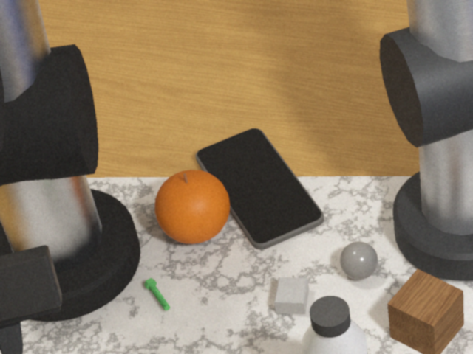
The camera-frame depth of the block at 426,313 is 102.8 centimeters.
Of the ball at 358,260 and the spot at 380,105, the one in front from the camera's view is the ball at 358,260.
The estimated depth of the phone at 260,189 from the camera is 121.0 centimeters.
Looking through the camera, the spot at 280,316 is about 110.5 centimeters away.
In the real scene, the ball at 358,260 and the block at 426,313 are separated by 9.4 centimeters, point to point.
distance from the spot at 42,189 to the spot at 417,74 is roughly 32.9 centimeters
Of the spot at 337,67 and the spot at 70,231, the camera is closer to the spot at 70,231.
